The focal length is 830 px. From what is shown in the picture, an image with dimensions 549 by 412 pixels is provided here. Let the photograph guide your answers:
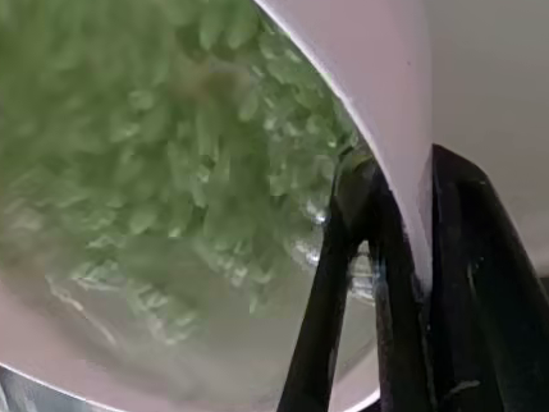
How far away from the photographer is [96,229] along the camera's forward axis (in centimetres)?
18.7

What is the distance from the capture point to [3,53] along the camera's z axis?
0.180m

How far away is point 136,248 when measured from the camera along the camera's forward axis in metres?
0.183

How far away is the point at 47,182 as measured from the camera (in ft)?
0.626

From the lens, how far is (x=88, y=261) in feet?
0.622
